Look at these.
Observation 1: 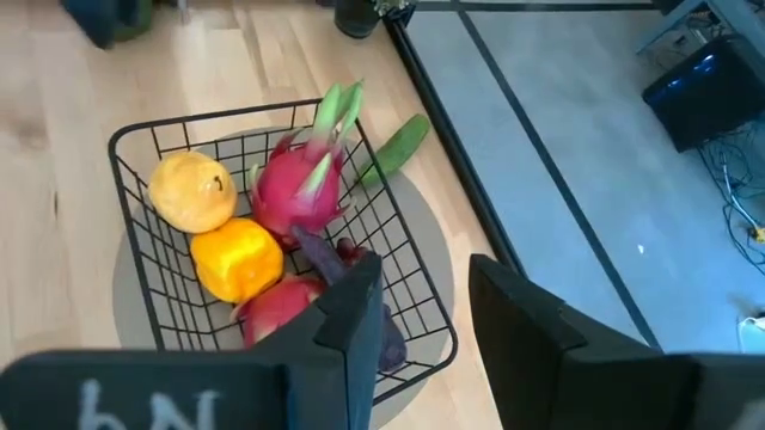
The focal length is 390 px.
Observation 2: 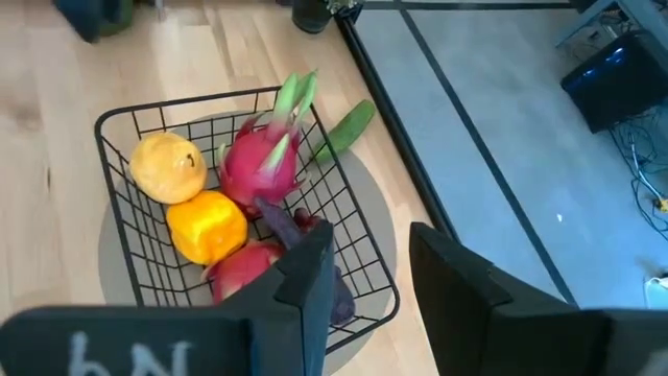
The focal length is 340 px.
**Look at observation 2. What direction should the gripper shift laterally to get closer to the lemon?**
Left

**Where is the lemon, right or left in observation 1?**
Left

